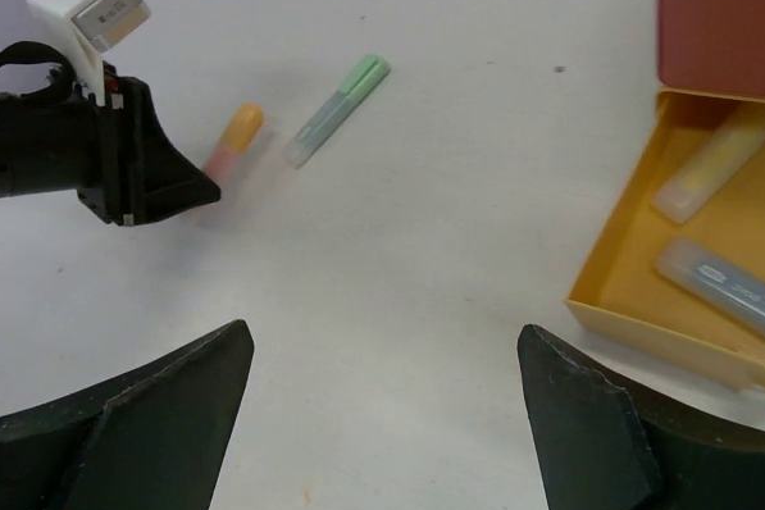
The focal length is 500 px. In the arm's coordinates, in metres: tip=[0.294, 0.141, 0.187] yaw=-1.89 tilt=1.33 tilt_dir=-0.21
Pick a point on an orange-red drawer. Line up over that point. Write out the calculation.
Orange-red drawer: pixel (738, 28)
Where the gripper would land: (514, 415)
Offset right in the image ≈ 0.126 m
Offset up in the image ≈ 0.122 m
Image right, in the arm's axes = (cos(yaw), sin(yaw)) = (cos(-1.89), sin(-1.89)) = (-0.314, -0.949)
Image up, in the arm's axes = (-sin(yaw), cos(yaw)) = (0.949, -0.314)
Move = offset right × image right + offset up × image up = 0.126 × (-0.314, -0.949) + 0.122 × (0.949, -0.314) = (0.076, -0.158) m
New position = tip + move = (0.294, 0.141) + (0.076, -0.158) = (0.370, -0.017) m
Length of the move = √(0.076² + (-0.158)²) = 0.175 m
Lined up to begin with (within 0.02 m)? 0.175 ≥ 0.02, so no
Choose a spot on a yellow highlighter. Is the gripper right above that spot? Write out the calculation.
Yellow highlighter: pixel (719, 160)
Where the gripper would land: (514, 415)
Offset right in the image ≈ 0.131 m
Offset up in the image ≈ 0.126 m
Image right, in the arm's axes = (cos(yaw), sin(yaw)) = (cos(-1.89), sin(-1.89)) = (-0.314, -0.949)
Image up, in the arm's axes = (-sin(yaw), cos(yaw)) = (0.949, -0.314)
Move = offset right × image right + offset up × image up = 0.131 × (-0.314, -0.949) + 0.126 × (0.949, -0.314) = (0.078, -0.164) m
New position = tip + move = (0.294, 0.141) + (0.078, -0.164) = (0.372, -0.023) m
Length of the move = √(0.078² + (-0.164)²) = 0.182 m
Lined up (within 0.02 m)? 0.182 ≥ 0.02, so no
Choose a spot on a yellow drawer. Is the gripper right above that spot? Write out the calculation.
Yellow drawer: pixel (610, 285)
Where the gripper would land: (514, 415)
Offset right in the image ≈ 0.064 m
Offset up in the image ≈ 0.070 m
Image right, in the arm's axes = (cos(yaw), sin(yaw)) = (cos(-1.89), sin(-1.89)) = (-0.314, -0.949)
Image up, in the arm's axes = (-sin(yaw), cos(yaw)) = (0.949, -0.314)
Move = offset right × image right + offset up × image up = 0.064 × (-0.314, -0.949) + 0.070 × (0.949, -0.314) = (0.046, -0.083) m
New position = tip + move = (0.294, 0.141) + (0.046, -0.083) = (0.340, 0.058) m
Length of the move = √(0.046² + (-0.083)²) = 0.095 m
Lined up (within 0.02 m)? 0.095 ≥ 0.02, so no
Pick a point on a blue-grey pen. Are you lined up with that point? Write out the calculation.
Blue-grey pen: pixel (738, 299)
Where the gripper would land: (514, 415)
Offset right in the image ≈ 0.122 m
Offset up in the image ≈ 0.047 m
Image right, in the arm's axes = (cos(yaw), sin(yaw)) = (cos(-1.89), sin(-1.89)) = (-0.314, -0.949)
Image up, in the arm's axes = (-sin(yaw), cos(yaw)) = (0.949, -0.314)
Move = offset right × image right + offset up × image up = 0.122 × (-0.314, -0.949) + 0.047 × (0.949, -0.314) = (0.006, -0.131) m
New position = tip + move = (0.294, 0.141) + (0.006, -0.131) = (0.300, 0.010) m
Length of the move = √(0.006² + (-0.131)²) = 0.131 m
Lined up (within 0.02 m)? 0.131 ≥ 0.02, so no
